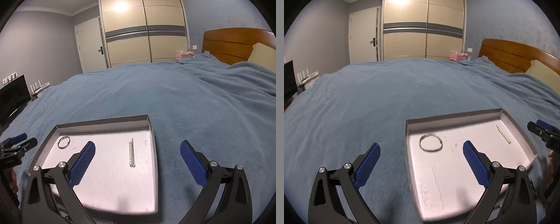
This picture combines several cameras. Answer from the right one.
Of the pink box at <457, 56> and the pearl hair clip at <503, 134>, the one sitting further away is the pink box.
Between the pink box at <457, 56> and the wardrobe at <422, 29>, the distance is 93 cm.
Relative to the camera, the wardrobe at <422, 29> sits at a depth of 167 cm.
The estimated depth of the shallow white tray at <456, 181> from the camera is 15 cm.
Comparing the surface at <406, 60> and the surface at <426, 36>, the smaller distance from the camera belongs to the surface at <406, 60>.
The scene depth at the blue bedspread at <387, 96> is 36 cm.
Of the two, the surface at <356, 141> and the surface at <467, 85>, the one nearest the camera is the surface at <356, 141>.
The segment joining the surface at <372, 117> and the surface at <406, 60> has a length of 104 cm.
